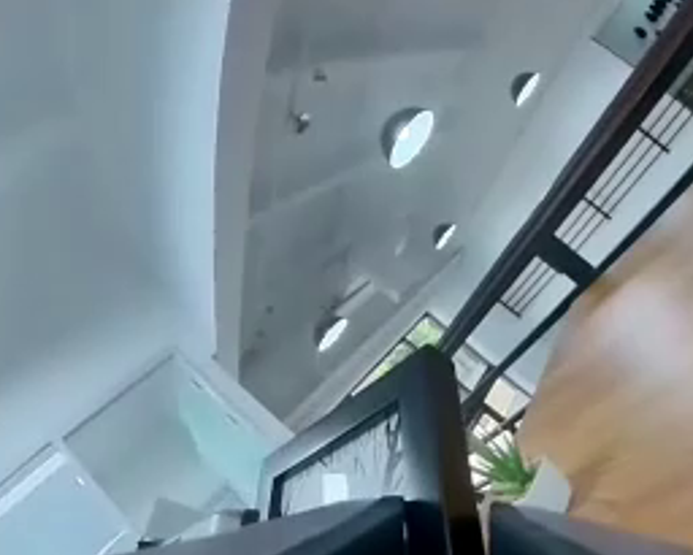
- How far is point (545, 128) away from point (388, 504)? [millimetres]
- Looks like 6364 mm.
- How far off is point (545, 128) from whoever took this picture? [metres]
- 5.328 m or so.
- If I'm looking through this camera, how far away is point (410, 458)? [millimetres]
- Maybe 112 mm.
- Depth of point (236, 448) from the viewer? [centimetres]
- Maybe 279.4 cm.
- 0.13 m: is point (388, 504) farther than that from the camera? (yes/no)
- No.
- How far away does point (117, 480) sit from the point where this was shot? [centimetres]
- Maybe 260.7 cm.
